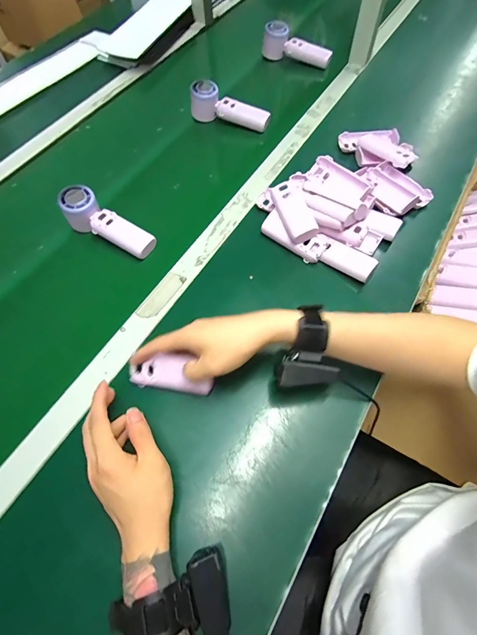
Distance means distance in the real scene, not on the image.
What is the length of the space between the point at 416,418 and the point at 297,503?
238 millimetres

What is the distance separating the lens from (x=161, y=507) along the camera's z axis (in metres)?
0.322

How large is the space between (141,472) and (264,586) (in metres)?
0.172

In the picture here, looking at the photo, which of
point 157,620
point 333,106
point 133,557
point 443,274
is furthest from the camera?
point 333,106

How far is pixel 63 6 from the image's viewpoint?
91.5cm

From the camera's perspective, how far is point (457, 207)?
21.95 inches

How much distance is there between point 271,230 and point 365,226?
14.5 cm

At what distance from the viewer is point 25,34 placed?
3.409ft

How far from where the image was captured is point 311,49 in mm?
746

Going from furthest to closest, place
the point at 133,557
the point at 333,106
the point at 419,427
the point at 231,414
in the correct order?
the point at 333,106
the point at 419,427
the point at 231,414
the point at 133,557

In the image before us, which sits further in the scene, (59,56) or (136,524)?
(59,56)

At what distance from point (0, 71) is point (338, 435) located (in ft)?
3.802

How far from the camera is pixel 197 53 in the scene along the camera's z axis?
3.058 feet

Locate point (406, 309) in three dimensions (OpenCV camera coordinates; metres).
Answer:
(0.247, -0.012, 0.486)

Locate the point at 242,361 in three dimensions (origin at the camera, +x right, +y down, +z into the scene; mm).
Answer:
(4, 47, 354)

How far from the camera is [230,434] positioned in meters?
0.413

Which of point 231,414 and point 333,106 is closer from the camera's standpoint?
point 231,414

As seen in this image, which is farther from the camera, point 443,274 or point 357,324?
point 443,274

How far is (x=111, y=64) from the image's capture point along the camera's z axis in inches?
31.52

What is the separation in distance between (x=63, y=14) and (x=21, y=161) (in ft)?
2.072

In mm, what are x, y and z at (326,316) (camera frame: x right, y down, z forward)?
(95, -1, 361)

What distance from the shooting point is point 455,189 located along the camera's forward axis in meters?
0.581

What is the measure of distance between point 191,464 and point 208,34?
108.4 centimetres
